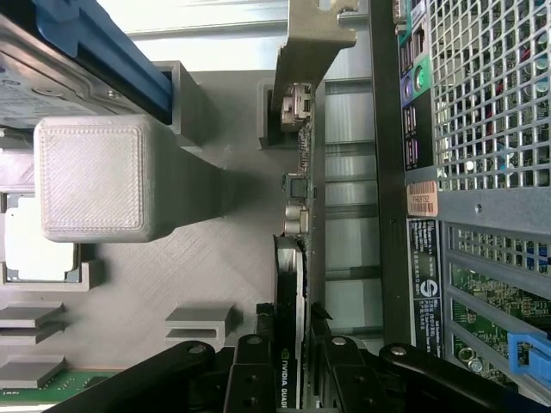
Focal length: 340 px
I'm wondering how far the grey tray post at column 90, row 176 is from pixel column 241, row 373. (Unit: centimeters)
5.9 centimeters

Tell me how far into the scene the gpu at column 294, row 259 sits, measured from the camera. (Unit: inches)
5.3 inches

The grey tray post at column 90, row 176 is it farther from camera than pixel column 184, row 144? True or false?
false

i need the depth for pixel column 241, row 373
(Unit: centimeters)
8.5 centimeters

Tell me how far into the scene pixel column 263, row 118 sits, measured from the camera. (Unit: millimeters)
179 millimeters

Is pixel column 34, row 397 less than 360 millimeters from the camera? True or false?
true

